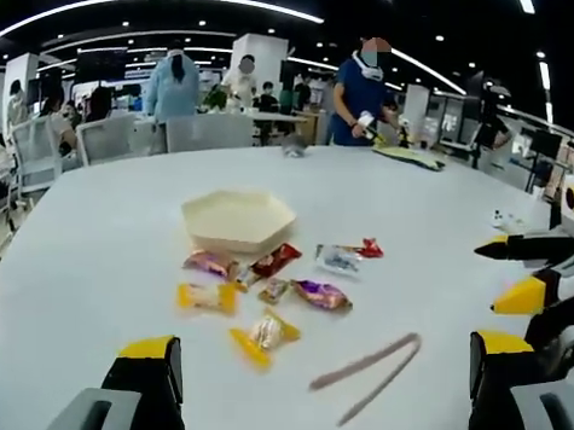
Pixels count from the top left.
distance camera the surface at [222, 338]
0.252 meters
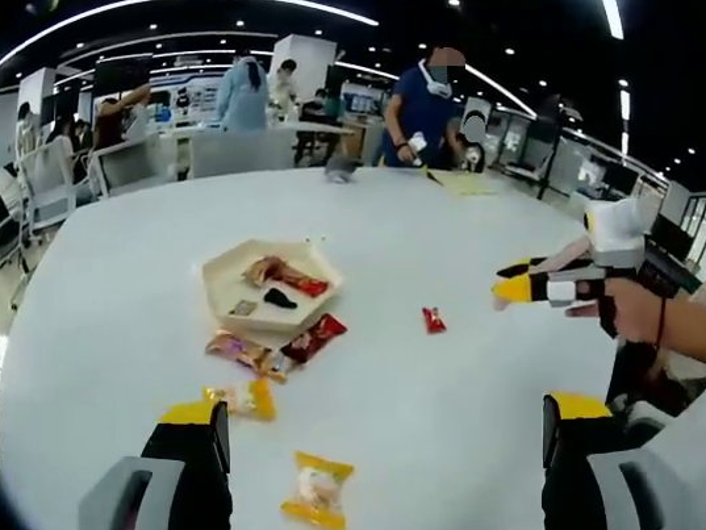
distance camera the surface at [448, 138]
1.476 meters
